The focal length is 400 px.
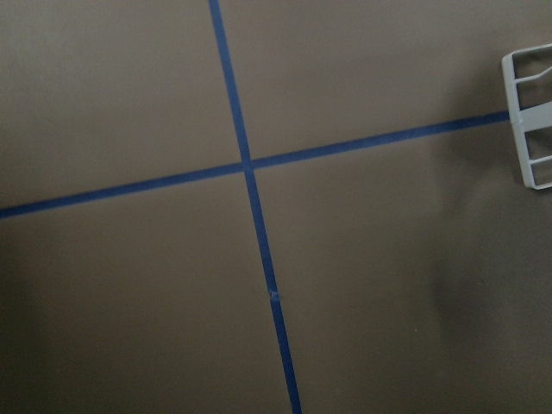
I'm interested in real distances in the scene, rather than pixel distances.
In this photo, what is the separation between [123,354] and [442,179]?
1.209 feet

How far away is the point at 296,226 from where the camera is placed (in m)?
0.402

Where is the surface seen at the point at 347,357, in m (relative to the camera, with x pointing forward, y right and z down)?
(0.409, 0.072, 0.151)

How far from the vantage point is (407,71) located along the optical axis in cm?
38.9

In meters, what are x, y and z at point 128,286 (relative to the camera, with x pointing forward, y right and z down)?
(0.411, -0.151, 0.079)

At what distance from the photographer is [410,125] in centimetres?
39.3

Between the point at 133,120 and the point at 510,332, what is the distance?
1.423 feet

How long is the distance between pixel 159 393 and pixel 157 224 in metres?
0.177

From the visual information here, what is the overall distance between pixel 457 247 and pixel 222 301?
0.241 m

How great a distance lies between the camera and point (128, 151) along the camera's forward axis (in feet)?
1.322

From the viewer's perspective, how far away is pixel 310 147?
0.397 metres

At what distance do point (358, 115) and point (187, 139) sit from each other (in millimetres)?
171

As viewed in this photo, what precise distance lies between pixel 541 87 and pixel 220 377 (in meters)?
0.430

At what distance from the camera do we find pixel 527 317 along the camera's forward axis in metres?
0.401

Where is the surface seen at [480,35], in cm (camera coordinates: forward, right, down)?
(38.5, 19.7, -16.7)

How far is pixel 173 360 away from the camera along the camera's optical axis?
0.415 meters

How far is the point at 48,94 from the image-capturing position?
40.2cm

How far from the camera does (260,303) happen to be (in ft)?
1.339
